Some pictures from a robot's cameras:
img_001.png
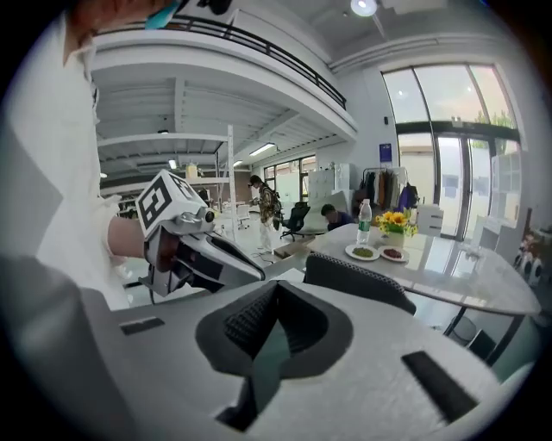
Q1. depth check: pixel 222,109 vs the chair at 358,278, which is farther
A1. Pixel 222,109.

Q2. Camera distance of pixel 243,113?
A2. ~7.3 ft.

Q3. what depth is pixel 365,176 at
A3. ~9.1 ft.

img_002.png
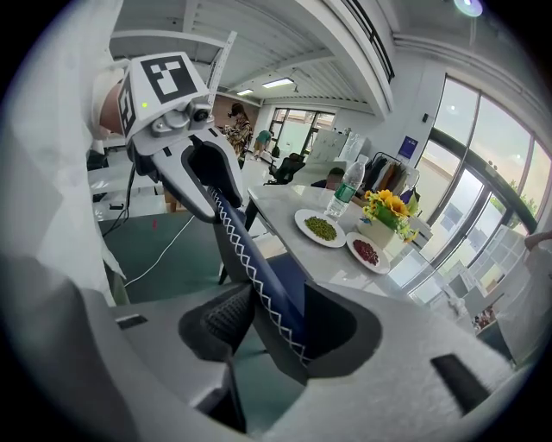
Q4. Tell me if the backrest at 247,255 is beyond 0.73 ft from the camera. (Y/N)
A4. N.

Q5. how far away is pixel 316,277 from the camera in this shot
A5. ~0.7 ft.

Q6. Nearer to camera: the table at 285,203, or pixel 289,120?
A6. The table at 285,203.

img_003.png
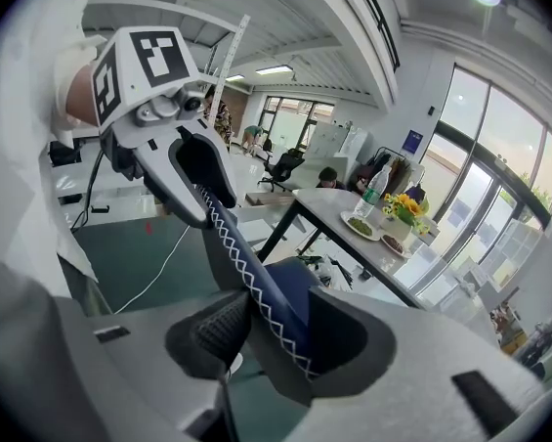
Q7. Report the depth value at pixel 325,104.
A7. ~11.7 ft.

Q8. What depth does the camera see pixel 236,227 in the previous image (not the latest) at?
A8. ~0.4 ft.

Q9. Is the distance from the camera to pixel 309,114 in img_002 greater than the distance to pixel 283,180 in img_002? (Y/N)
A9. Y.

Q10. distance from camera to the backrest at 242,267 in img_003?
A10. ~0.4 ft.

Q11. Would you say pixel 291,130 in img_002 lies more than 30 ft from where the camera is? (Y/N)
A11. N.

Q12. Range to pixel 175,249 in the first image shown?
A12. ~0.4 ft.

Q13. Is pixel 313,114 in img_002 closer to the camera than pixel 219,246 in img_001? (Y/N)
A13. N.

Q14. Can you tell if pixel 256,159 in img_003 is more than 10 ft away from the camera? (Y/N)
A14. Y.

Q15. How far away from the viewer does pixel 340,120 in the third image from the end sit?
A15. ~7.9 ft.

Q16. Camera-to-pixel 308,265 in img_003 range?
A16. ~3.9 ft.

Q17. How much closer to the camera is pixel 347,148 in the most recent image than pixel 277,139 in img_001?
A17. 2.9 ft.

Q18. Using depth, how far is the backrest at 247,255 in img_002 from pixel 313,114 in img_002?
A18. ~17.5 ft.

